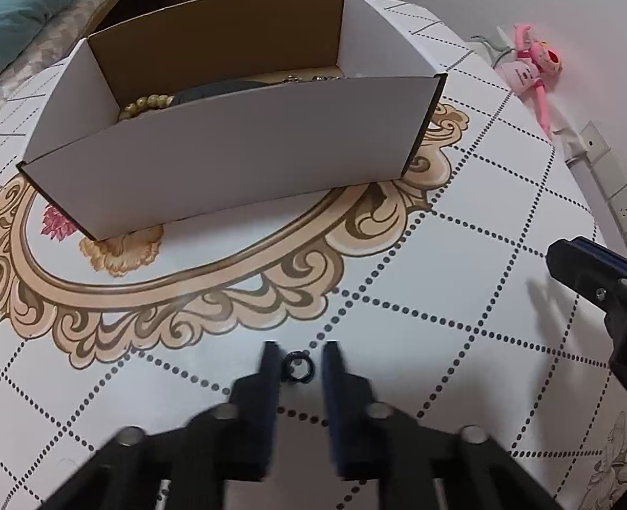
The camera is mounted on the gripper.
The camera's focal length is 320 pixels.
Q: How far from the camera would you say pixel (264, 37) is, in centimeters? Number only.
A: 17.3
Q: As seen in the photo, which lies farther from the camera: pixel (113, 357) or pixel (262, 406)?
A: pixel (113, 357)
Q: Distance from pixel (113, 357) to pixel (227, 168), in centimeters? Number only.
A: 10.1
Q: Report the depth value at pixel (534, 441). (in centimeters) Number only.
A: 11.1
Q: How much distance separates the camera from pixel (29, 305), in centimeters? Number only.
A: 12.4
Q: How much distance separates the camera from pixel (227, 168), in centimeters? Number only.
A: 12.6
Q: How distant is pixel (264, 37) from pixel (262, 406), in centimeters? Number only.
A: 21.1
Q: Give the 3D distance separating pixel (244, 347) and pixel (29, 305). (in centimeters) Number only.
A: 13.5
